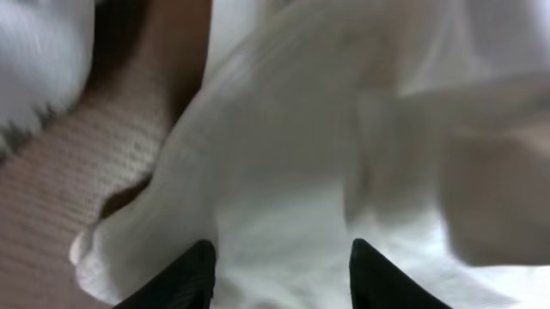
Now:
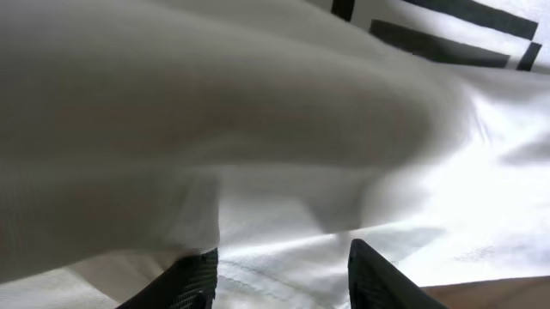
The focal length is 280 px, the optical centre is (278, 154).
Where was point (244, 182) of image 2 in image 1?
out of view
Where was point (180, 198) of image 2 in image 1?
out of view
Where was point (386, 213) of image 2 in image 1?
out of view
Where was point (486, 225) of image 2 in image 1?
out of view
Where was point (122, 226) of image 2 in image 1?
out of view
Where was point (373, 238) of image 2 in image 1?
out of view
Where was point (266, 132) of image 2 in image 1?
out of view
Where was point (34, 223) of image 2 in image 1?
out of view
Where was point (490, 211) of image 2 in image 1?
out of view
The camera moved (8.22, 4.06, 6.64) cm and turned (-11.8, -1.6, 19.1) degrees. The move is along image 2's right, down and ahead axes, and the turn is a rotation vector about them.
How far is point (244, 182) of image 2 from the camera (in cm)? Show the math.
In image 1: out of view, so can't triangulate
Depth ≈ 9.3 cm
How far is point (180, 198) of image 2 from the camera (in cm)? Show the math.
In image 1: out of view, so can't triangulate
Depth ≈ 9.0 cm
